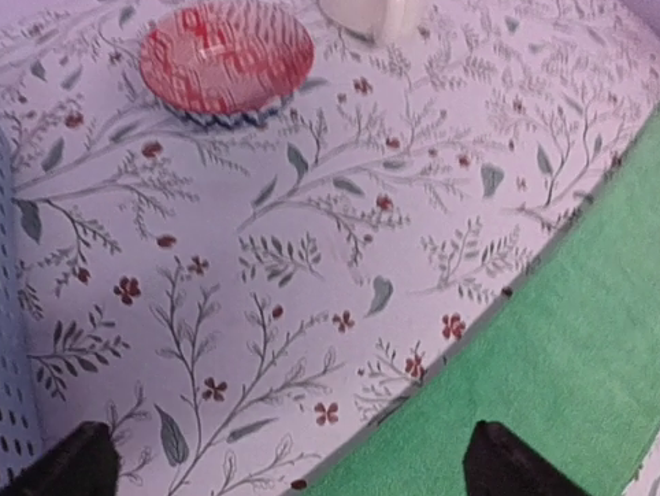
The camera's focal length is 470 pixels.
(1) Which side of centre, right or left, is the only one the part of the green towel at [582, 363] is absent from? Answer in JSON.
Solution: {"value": "left"}
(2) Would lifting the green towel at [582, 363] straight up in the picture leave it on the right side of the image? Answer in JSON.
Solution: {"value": "yes"}
